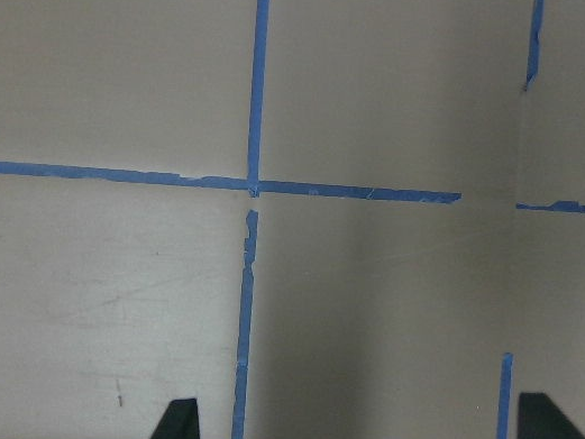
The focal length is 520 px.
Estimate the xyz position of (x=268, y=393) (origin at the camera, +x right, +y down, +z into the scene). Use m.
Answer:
(-0.021, 0.155, 0.465)

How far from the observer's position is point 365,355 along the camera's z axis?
0.467 metres

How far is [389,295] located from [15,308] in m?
0.323

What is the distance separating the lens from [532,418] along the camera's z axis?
133mm

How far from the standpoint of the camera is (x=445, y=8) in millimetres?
458

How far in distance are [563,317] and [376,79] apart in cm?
27.8

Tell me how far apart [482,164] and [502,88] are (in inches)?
2.80

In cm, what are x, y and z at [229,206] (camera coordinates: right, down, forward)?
(-5.5, -1.2, 45.7)

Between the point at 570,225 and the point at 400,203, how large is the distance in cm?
16.2

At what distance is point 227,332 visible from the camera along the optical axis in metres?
0.462

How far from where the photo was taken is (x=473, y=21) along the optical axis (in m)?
0.459

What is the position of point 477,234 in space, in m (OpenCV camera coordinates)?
(0.168, 0.013, 0.467)

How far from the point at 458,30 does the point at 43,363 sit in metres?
0.465

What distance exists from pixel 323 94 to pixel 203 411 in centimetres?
29.9

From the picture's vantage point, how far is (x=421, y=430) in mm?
472

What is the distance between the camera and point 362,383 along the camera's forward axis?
1.534 feet

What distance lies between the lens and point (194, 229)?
457mm

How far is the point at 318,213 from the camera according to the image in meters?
0.460
